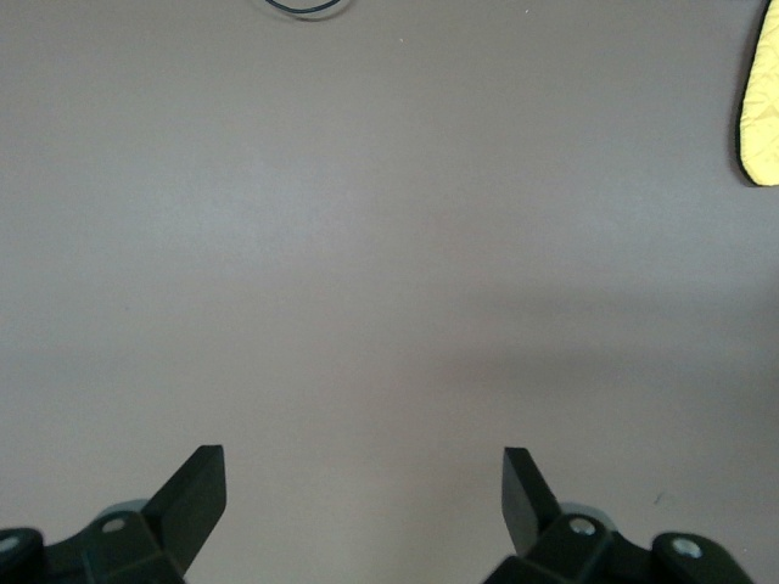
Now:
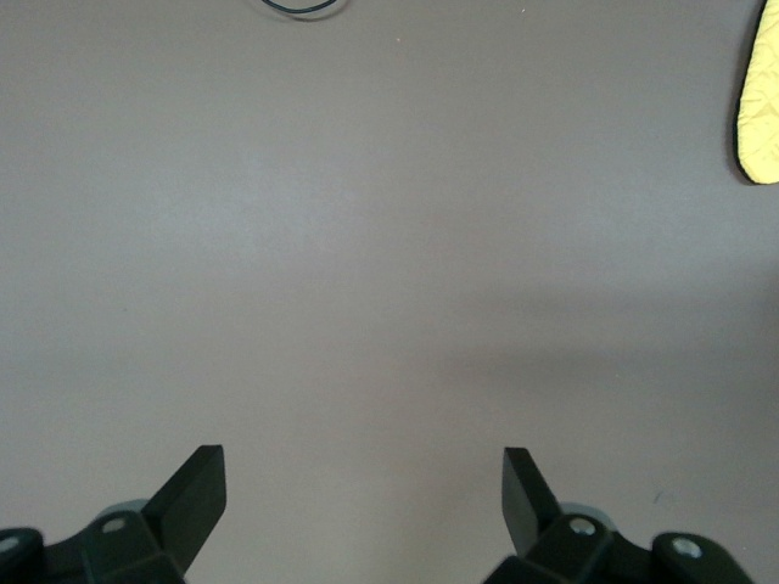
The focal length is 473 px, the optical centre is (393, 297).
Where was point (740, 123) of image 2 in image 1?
[743, 125]
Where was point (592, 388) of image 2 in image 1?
[593, 389]
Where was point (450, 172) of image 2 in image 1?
[453, 172]
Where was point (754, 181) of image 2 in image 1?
[756, 183]
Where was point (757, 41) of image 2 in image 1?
[760, 43]
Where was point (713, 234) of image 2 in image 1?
[715, 235]
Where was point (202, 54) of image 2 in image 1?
[205, 52]
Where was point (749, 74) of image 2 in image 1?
[752, 76]
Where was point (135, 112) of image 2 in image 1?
[137, 111]
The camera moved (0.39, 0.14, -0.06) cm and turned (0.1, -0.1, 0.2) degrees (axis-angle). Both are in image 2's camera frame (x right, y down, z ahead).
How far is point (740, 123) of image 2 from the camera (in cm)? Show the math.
Match in image 1: (743, 125)
Lens distortion: small
Without the rotation = (743, 125) rotated by (-0.1, 0.1, -0.2) degrees = (743, 124)
Shift in x = 743 − 740 = 3 px, too small to triangulate
Depth by eye ≈ 56.8 cm
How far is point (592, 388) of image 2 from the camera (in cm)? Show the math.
Match in image 1: (593, 389)
Lens distortion: small
Without the rotation = (593, 389) rotated by (-0.1, 0.1, -0.2) degrees = (594, 389)
Shift in x = 594 − 592 = 2 px, too small to triangulate
Depth by eye ≈ 61.1 cm
